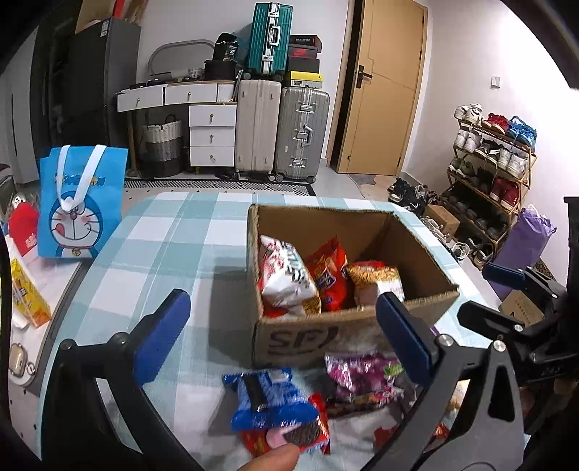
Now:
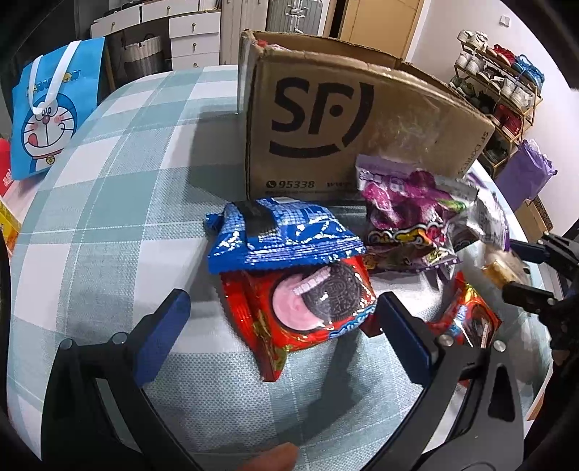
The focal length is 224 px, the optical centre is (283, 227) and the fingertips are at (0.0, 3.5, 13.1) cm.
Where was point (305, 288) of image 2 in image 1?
[285, 431]
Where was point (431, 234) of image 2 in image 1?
[378, 396]
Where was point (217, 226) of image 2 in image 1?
[233, 386]
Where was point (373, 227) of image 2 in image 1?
[339, 393]
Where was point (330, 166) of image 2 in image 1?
[309, 355]
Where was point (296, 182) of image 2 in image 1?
[286, 362]
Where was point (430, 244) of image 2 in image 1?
[378, 401]
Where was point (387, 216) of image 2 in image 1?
[347, 389]
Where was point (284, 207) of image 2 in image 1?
[274, 391]
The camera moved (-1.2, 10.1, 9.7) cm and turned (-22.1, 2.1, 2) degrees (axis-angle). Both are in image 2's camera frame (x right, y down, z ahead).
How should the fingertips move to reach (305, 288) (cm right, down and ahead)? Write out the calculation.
Same point in image 1: (285, 431)
Lens distortion: too large to triangulate
Estimated depth ≈ 13.2 cm
Right of the camera = (x - centre x) × depth / focal length = (305 - 283) × 13.2 / 224 = 1.3 cm
Down from the camera = (y - centre y) × depth / focal length = (288 - 227) × 13.2 / 224 = 3.6 cm
Offset = (right, down, depth) - fingertips = (1.3, 3.6, 13.2) - (0.0, 3.5, 13.1) = (1.3, 0.1, 0.1) cm
Between the fingers? yes
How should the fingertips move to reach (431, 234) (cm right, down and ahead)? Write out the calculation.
Same point in image 1: (378, 396)
Lens distortion: too large to triangulate
Estimated depth ≈ 13.8 cm
Right of the camera ≈ 10.9 cm
Down from the camera ≈ 0.5 cm
Offset = (right, down, depth) - fingertips = (10.9, 0.5, 13.8) - (0.0, 3.5, 13.1) = (10.9, -3.0, 0.7) cm
Between the fingers? no
